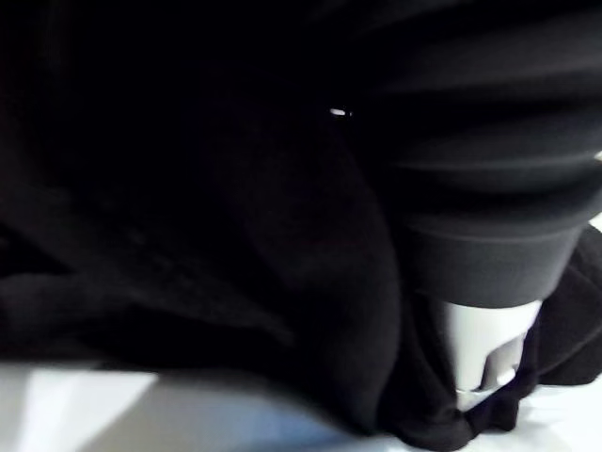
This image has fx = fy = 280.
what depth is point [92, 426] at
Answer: It's 65 mm away.
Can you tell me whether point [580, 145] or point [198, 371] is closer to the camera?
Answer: The closer one is point [580, 145].
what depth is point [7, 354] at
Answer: Depth: 68 mm.
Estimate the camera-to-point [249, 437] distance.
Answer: Close to 71 mm.
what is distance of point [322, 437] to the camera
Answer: It's 74 mm away.
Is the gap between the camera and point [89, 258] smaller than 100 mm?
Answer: yep
